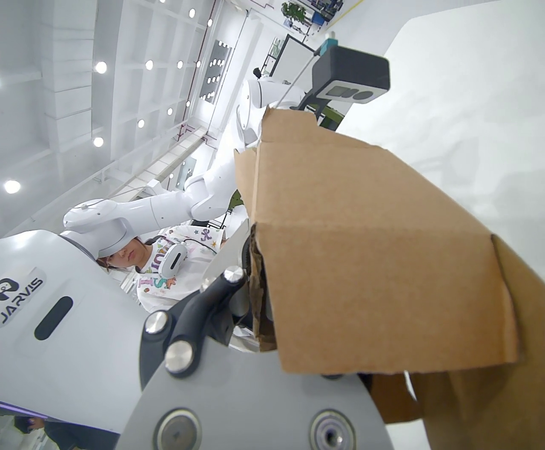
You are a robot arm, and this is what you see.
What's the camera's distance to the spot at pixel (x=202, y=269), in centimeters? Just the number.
89
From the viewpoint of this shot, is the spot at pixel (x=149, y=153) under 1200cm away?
yes
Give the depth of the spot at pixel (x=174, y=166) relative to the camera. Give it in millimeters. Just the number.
5862
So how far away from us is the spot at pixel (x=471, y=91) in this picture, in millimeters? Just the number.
215
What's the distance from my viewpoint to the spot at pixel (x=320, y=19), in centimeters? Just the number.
352
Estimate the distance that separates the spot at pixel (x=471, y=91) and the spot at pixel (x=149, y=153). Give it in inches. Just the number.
263
